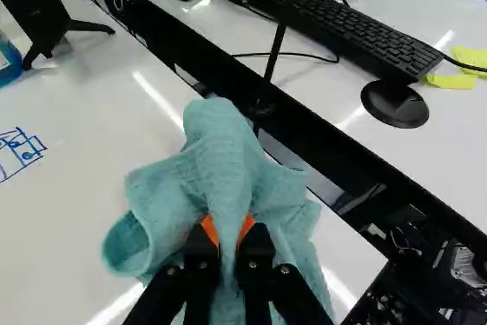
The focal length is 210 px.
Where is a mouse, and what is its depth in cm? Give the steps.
Pixel: (391, 101)
Edges: (361, 94), (428, 113)
Size in the image = sqrt((428 - 361)**2 + (113 - 94)**2) = 70 px
Real size ~ 9.0 cm
Depth = focal length * real size / size in the image = 210 * 9.0 / 70 = 27.0 cm
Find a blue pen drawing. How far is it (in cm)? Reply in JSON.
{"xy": [8, 152], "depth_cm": 24.9}
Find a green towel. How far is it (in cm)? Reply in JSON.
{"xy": [222, 176], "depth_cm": 15.9}
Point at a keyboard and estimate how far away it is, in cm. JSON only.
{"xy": [391, 55], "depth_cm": 28.2}
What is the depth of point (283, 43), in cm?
34.1
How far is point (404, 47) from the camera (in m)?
0.30
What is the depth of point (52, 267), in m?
0.19
